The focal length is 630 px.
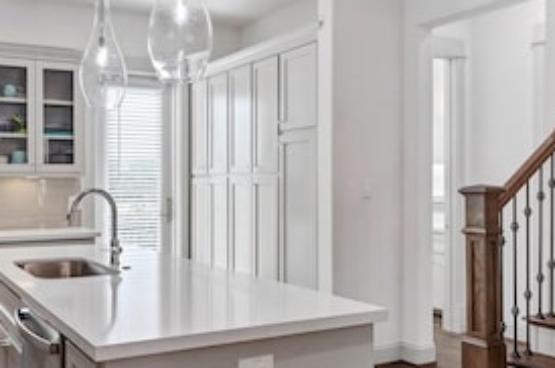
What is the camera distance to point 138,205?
19.7ft

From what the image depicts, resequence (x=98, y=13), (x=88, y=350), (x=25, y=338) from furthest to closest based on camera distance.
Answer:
(x=98, y=13)
(x=25, y=338)
(x=88, y=350)

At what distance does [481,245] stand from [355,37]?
177cm

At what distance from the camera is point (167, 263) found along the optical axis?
3.02 meters

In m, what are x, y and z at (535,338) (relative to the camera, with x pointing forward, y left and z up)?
(3.72, -1.41, -0.87)

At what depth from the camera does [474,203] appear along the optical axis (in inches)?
134

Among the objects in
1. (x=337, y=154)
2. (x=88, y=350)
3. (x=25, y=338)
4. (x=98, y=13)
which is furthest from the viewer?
(x=337, y=154)

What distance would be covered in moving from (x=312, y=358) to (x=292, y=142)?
2.96 m

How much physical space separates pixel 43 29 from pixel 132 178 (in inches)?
63.4

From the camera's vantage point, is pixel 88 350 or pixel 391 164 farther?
pixel 391 164

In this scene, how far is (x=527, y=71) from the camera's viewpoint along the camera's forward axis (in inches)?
209

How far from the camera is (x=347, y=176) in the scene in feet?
14.4

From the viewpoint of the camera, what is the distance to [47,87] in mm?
5147

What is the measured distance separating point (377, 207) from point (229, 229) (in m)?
1.53

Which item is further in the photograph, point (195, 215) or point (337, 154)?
point (195, 215)

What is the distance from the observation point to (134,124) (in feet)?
19.6

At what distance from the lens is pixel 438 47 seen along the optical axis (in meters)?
5.42

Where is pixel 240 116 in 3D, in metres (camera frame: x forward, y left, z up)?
(5.43, 0.35, 0.59)

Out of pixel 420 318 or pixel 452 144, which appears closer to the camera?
pixel 420 318

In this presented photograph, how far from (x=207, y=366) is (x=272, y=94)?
3496 mm

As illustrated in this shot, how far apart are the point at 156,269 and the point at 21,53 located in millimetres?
3033

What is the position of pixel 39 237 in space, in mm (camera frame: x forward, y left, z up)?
(4689, 1868, -420)

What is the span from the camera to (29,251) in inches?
130
